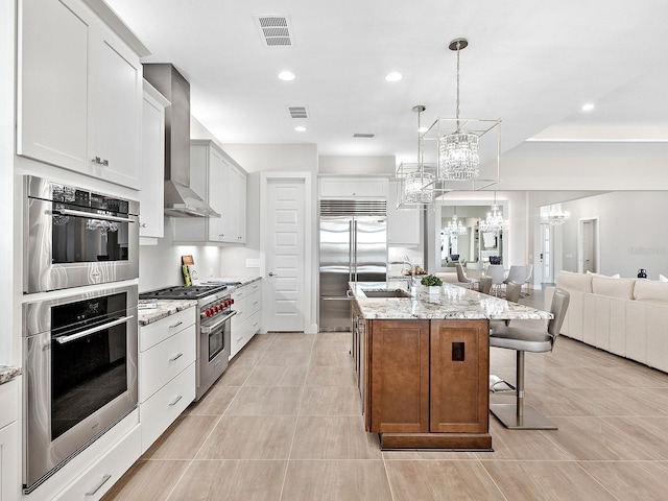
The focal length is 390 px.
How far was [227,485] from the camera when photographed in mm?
2125

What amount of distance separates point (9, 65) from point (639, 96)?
5.61 m

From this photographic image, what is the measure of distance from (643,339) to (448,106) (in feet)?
10.7

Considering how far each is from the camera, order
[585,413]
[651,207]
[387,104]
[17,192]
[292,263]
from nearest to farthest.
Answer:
[17,192], [585,413], [387,104], [292,263], [651,207]

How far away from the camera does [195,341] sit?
315 centimetres

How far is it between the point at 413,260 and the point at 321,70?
4.30m

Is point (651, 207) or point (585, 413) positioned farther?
point (651, 207)

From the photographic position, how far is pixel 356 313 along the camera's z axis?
3566 millimetres

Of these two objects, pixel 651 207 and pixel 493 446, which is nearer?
pixel 493 446

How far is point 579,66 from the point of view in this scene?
3381 millimetres

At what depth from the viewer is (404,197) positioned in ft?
15.2

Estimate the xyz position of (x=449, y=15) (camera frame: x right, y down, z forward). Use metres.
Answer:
(0.79, -1.61, 2.67)

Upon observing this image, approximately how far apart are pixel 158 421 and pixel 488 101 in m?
4.22

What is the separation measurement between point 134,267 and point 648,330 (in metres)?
4.84

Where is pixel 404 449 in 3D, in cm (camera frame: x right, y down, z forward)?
(45, 126, 248)

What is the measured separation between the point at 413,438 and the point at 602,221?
1057 cm

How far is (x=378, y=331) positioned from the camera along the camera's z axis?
8.22 ft

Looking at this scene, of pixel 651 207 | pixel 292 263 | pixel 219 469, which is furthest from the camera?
pixel 651 207

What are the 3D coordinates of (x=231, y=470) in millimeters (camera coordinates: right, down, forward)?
(-598, 1278, 2277)

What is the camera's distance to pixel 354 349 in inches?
156

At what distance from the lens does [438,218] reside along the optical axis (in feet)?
36.8

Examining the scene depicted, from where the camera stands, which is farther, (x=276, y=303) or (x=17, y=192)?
(x=276, y=303)

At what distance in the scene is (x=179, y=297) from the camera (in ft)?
10.4
